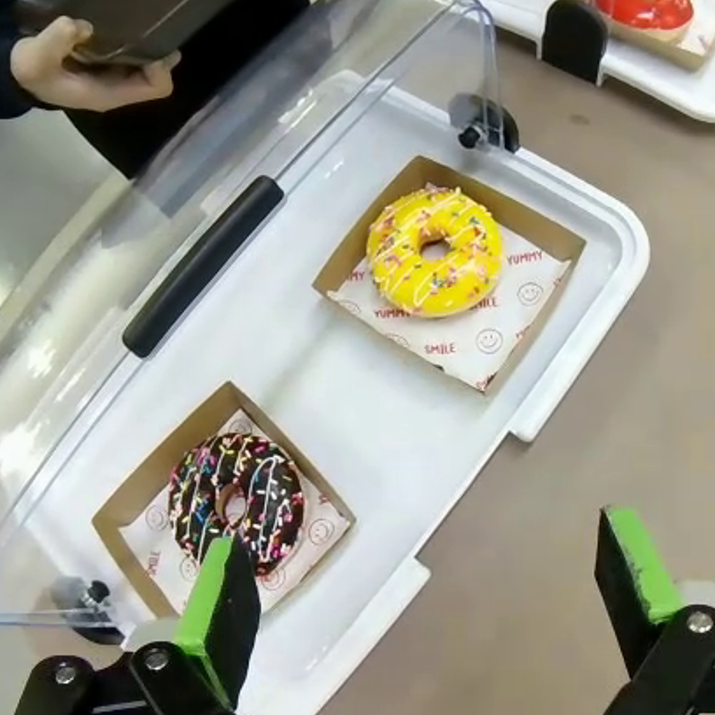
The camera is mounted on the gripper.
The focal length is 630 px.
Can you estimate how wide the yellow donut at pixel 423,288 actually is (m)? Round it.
0.09 m
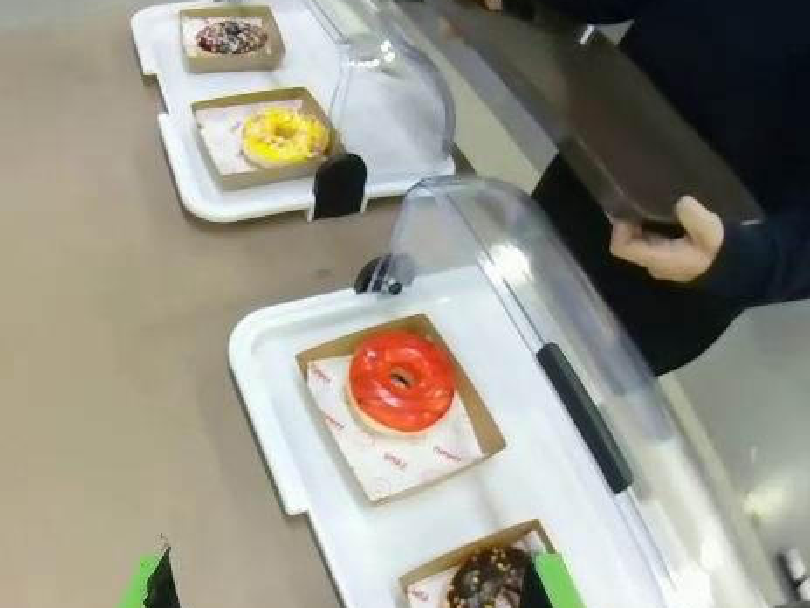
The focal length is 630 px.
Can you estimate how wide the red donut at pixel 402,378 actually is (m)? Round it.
0.09 m
